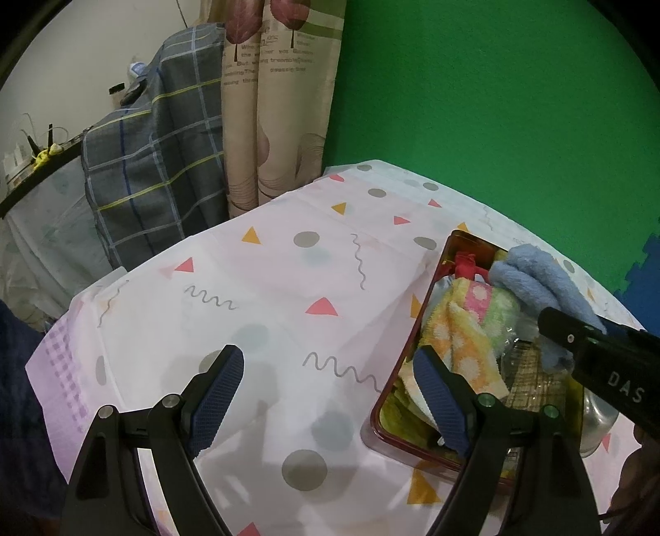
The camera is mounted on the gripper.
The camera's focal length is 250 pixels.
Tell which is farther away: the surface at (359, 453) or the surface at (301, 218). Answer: surface at (301, 218)
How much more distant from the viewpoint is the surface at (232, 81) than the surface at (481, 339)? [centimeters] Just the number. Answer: 16.4
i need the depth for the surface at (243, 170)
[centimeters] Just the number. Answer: 42.3
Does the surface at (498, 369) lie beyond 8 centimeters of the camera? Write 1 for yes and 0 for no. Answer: 1
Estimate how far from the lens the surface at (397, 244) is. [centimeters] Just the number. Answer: 30.5
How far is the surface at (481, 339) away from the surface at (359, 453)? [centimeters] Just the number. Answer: 11.5
